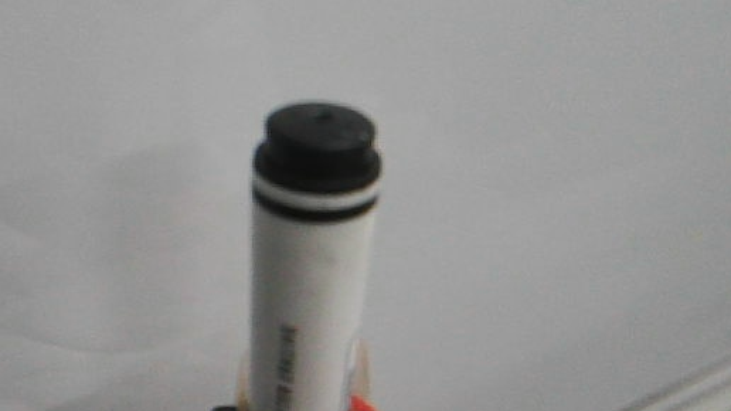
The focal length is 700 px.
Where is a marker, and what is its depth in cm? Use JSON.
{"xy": [318, 159], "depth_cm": 7.4}
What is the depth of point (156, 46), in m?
0.105
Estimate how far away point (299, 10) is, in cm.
11.2
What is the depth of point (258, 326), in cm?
8.8
